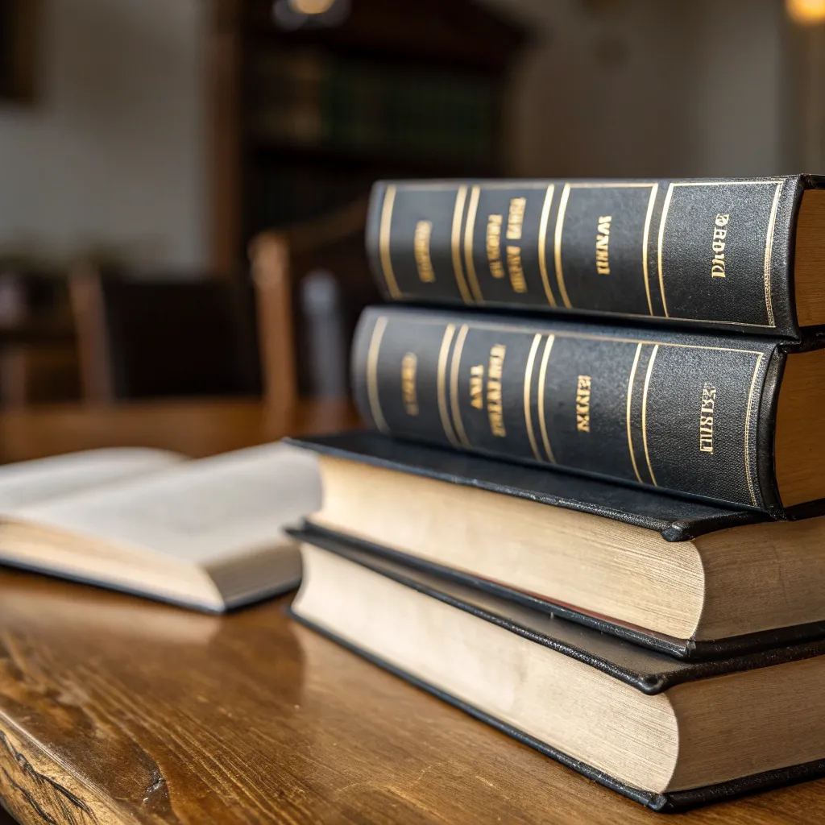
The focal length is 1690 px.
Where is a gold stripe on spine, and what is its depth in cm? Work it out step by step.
Pixel: (748, 433)
Endpoints: (752, 503), (760, 353)
Size in the image = √((760 - 752)² + (503 - 353)²) = 150 px
Actual size ≈ 6.3 cm
Distance from the camera = focal length × actual size / size in the image = 1690 × 6.3 / 150 = 71.0 cm
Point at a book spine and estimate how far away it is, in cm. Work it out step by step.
Pixel: (594, 249)
Endpoints: (367, 236), (789, 255)
Size in the image = √((789 - 367)² + (255 - 236)²) = 422 px
Actual size ≈ 19.5 cm
Distance from the camera = focal length × actual size / size in the image = 1690 × 19.5 / 422 = 78.1 cm
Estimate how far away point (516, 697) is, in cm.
77.1
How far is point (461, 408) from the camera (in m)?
0.851
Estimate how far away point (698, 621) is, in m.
0.702
